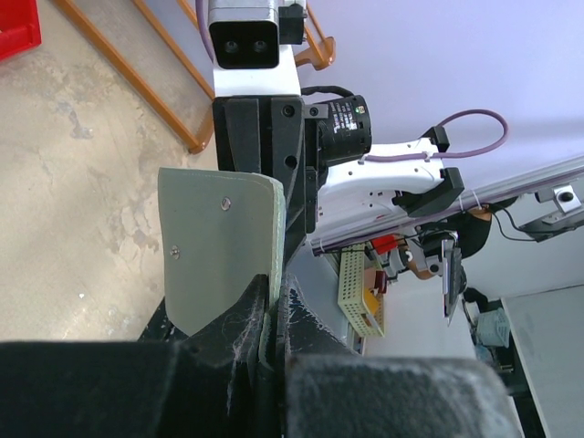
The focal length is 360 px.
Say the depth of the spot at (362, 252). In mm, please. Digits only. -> 1168
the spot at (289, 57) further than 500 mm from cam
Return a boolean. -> False
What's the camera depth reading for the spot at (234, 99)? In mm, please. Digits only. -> 223
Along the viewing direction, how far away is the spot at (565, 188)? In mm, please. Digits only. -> 785
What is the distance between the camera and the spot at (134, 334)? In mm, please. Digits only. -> 478
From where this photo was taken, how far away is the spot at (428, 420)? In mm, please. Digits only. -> 32
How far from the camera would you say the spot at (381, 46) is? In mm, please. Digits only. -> 693
